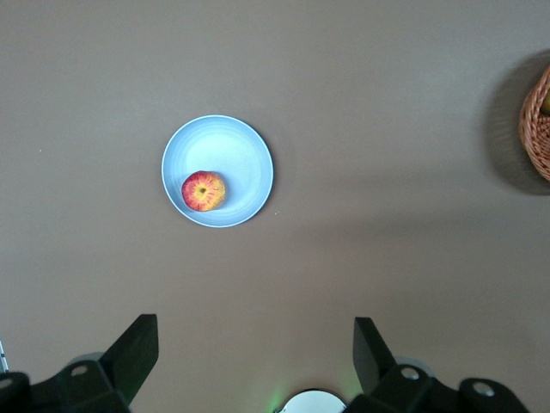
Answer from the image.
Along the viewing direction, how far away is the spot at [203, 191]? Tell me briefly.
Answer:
Roughly 56.3 centimeters.
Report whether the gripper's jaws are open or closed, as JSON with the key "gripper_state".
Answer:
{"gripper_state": "open"}
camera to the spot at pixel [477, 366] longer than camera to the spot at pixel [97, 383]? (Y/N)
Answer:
Y.
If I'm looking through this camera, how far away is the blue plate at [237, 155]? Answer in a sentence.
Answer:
I'd estimate 60.3 centimeters.
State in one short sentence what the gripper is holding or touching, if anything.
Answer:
The gripper isn't holding anything.
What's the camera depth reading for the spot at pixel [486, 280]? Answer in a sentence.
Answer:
Its depth is about 64.2 centimeters.
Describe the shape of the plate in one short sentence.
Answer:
The plate is round.
